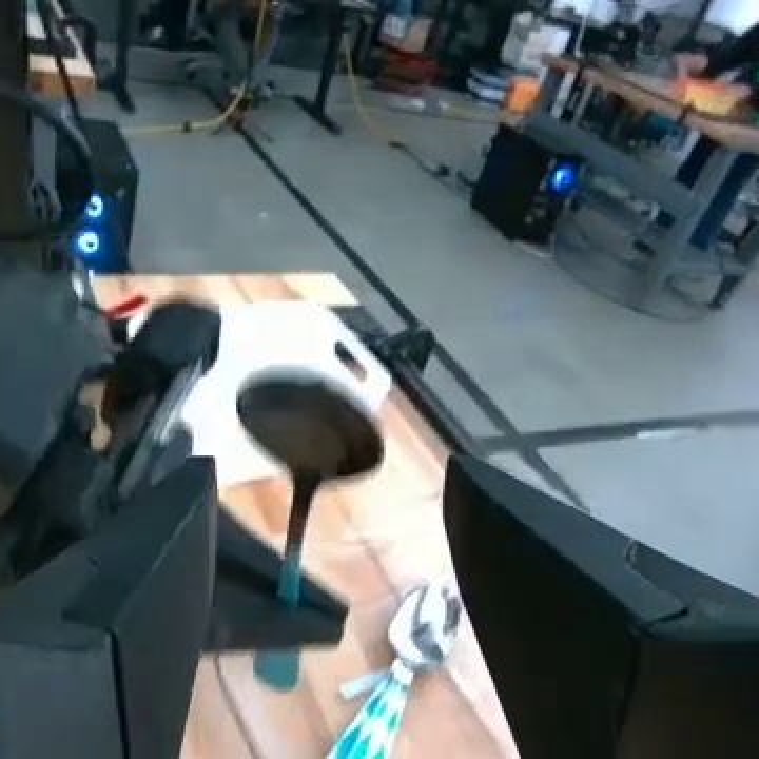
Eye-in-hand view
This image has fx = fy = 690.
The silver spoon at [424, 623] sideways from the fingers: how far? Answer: right by 8.2 cm
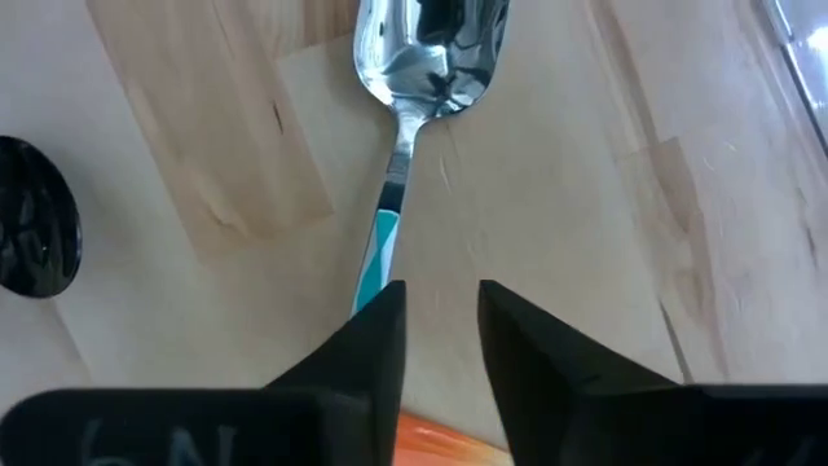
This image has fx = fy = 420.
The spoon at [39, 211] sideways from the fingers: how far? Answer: left by 10.8 cm
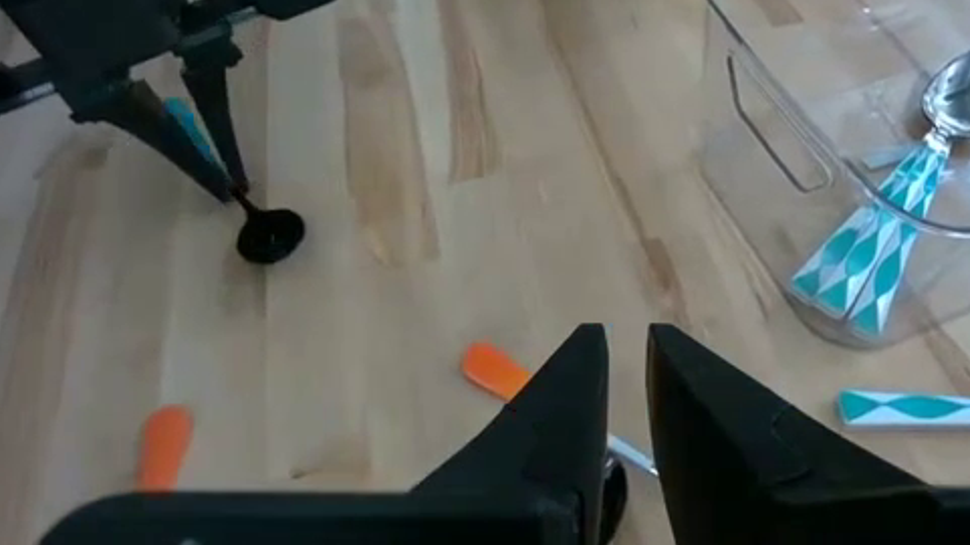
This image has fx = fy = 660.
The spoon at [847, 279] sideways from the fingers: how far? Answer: right by 11.4 cm
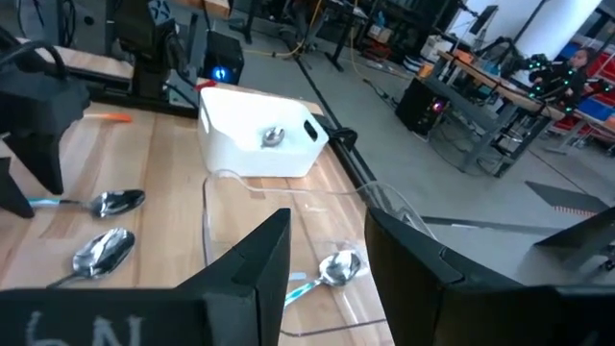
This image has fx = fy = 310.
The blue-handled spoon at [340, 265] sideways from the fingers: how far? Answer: right by 3.2 cm
